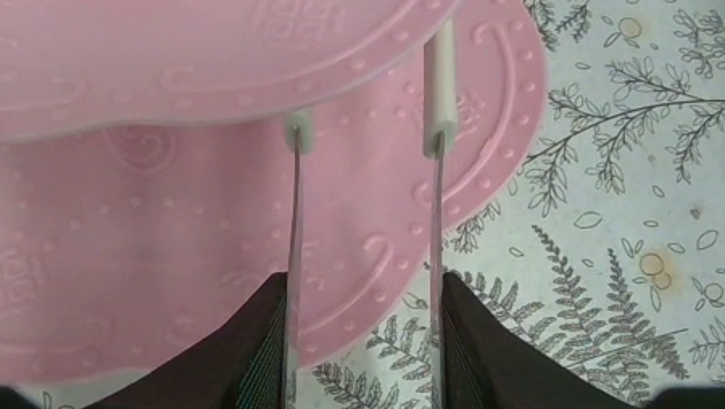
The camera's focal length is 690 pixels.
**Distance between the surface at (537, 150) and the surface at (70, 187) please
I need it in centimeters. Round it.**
Close to 16 cm.

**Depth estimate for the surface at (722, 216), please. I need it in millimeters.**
Maybe 248 mm.

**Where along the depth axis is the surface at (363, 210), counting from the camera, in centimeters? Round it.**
Roughly 22 cm.

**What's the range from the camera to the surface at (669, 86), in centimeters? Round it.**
The depth is 26 cm.

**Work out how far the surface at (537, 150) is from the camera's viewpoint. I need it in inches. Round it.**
The depth is 10 in.

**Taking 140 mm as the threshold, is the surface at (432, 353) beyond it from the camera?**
Yep

